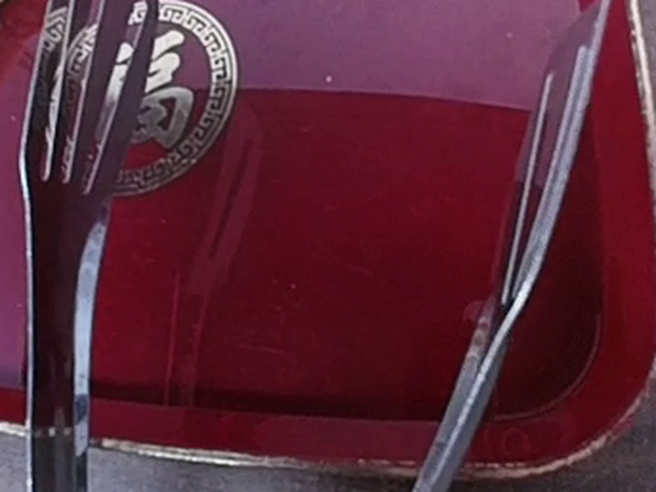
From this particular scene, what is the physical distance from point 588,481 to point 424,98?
0.092 m

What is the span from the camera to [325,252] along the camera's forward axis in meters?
0.141

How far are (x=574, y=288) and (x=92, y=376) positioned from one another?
0.112m

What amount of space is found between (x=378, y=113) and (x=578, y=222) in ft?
0.167

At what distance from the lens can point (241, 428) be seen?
0.129 meters

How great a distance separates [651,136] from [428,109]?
0.167 feet

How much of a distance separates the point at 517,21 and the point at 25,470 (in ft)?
0.542

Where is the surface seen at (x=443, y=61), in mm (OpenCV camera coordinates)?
(27, -43, 145)

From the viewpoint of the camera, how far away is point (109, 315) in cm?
14.7

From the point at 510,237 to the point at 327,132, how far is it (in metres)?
0.047

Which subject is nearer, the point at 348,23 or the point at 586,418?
the point at 586,418

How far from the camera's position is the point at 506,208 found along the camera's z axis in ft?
0.447

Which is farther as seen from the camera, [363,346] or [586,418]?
[363,346]

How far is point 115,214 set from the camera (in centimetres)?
15.2

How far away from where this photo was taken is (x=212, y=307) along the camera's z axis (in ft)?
0.470

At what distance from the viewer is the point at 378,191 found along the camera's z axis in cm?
14.2

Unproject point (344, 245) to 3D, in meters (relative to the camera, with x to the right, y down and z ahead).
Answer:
(0.004, 0.000, 0.141)

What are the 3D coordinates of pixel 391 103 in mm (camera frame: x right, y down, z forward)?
(15, -32, 145)

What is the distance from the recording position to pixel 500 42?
0.472 feet

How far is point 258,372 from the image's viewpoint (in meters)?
0.139

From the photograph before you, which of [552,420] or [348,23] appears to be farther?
[348,23]
